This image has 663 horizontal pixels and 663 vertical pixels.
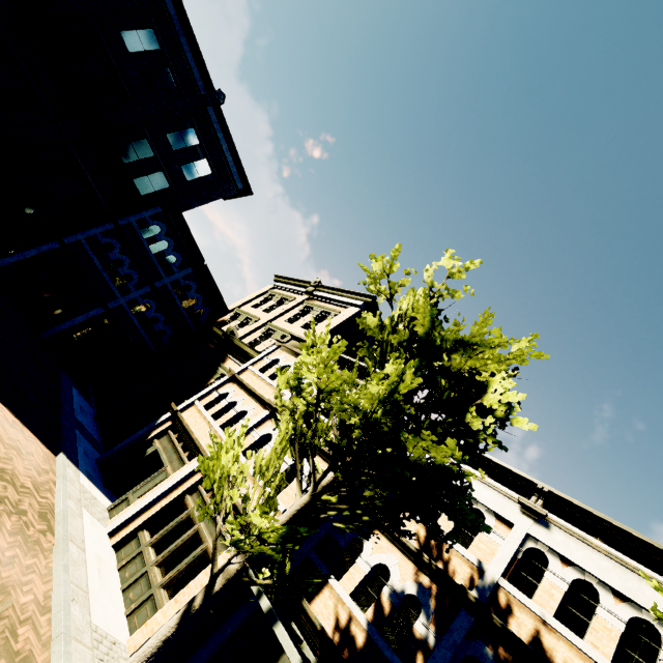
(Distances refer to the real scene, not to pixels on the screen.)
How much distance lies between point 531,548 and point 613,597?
5.17 feet

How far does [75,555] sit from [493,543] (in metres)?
10.1

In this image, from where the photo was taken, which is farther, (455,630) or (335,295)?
(335,295)

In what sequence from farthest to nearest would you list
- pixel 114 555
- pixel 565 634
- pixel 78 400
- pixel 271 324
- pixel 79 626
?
pixel 271 324, pixel 78 400, pixel 114 555, pixel 565 634, pixel 79 626

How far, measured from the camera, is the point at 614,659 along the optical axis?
6.40 m

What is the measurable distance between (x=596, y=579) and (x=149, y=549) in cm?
1118

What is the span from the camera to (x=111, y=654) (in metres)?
6.62

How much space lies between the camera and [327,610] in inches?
323

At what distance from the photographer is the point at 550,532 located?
819 cm

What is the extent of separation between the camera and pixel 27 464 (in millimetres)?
8523

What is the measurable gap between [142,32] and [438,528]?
88.1 feet

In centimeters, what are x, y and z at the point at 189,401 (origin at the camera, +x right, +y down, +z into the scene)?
(-633, 311, 1473)

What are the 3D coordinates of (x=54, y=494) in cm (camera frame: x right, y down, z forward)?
(-738, 435, 883)

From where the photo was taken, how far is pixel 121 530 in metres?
9.96

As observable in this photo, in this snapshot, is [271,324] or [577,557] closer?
[577,557]

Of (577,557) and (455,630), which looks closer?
(455,630)

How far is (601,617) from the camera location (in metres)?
6.80

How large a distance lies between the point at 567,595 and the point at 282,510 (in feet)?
22.4

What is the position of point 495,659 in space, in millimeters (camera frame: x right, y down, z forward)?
(3328, 6645, 6719)

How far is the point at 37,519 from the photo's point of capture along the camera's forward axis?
7.47 meters

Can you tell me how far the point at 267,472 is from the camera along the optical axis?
21.3 ft

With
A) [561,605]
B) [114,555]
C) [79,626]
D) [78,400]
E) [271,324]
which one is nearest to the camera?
[79,626]

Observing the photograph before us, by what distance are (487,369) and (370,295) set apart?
12.9 m
